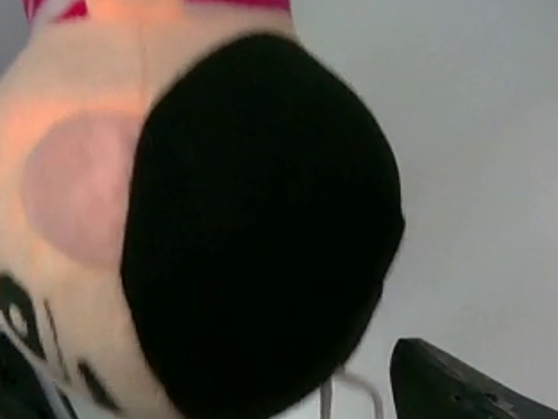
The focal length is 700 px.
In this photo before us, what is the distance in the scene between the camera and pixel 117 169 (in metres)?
0.13

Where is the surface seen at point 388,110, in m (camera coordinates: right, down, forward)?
(0.087, -0.079, 0.586)

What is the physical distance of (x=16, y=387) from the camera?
528 mm

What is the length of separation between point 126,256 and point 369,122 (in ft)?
0.19

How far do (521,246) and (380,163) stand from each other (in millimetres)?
384

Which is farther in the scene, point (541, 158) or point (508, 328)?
point (541, 158)

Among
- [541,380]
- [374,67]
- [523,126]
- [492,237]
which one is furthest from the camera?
[374,67]

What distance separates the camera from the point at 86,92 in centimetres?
14.2

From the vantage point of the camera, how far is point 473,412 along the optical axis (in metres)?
0.11

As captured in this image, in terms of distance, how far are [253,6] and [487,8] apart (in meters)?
0.49

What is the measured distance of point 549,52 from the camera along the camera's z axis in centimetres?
57.2

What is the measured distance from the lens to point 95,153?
0.13 m

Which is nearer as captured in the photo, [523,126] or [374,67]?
[523,126]

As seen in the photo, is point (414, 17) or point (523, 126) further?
point (414, 17)

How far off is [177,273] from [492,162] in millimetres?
450

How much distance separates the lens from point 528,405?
0.11 m

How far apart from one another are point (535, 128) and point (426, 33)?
13.3 cm

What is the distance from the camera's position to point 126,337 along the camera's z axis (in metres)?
0.12

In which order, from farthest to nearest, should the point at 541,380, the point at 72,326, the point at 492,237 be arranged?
the point at 492,237
the point at 541,380
the point at 72,326

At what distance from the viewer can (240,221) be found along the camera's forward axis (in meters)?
0.13

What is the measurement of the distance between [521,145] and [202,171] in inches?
17.73

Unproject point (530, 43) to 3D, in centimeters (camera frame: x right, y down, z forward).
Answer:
(19.5, -12.9, 58.2)

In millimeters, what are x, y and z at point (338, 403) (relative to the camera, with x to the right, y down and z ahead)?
(40, 131, 473)
